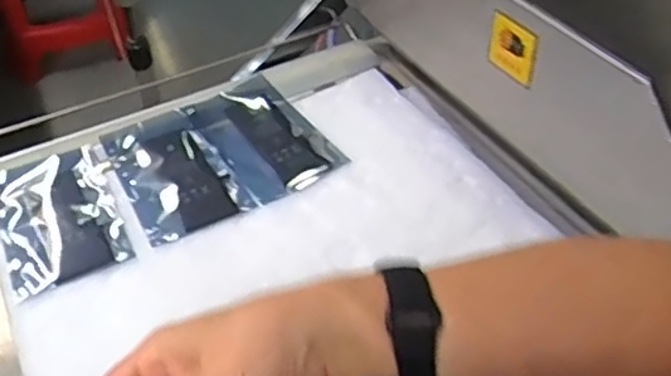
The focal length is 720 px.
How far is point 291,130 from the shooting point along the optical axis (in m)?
0.677

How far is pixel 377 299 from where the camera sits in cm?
37.5

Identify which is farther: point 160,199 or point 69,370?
point 160,199

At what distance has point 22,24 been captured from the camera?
1813 mm

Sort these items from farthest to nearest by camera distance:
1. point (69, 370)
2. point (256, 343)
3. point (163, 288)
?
point (163, 288) > point (69, 370) > point (256, 343)

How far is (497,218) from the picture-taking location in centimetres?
60.5

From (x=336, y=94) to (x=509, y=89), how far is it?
0.187 m

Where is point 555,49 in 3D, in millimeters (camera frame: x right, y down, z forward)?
(156, -99, 526)

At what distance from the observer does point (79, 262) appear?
22.02 inches

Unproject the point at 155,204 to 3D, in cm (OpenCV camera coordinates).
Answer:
(-15.3, 1.4, 60.6)

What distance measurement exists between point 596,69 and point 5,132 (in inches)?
20.68

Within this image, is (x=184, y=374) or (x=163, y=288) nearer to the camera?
(x=184, y=374)

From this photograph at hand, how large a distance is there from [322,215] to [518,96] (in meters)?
0.184

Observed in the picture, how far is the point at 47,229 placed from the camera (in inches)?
24.24

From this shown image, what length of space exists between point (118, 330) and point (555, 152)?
0.355 metres

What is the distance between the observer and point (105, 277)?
556mm

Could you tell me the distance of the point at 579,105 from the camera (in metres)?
0.526

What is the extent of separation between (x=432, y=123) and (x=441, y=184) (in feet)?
0.295

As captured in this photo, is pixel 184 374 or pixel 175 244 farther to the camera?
pixel 175 244

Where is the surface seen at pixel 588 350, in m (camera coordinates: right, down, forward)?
(0.125, 0.080, 0.380)

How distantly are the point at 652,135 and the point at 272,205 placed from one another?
291 mm

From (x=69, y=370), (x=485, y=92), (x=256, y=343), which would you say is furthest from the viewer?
(x=485, y=92)

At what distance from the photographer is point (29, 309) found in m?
0.530
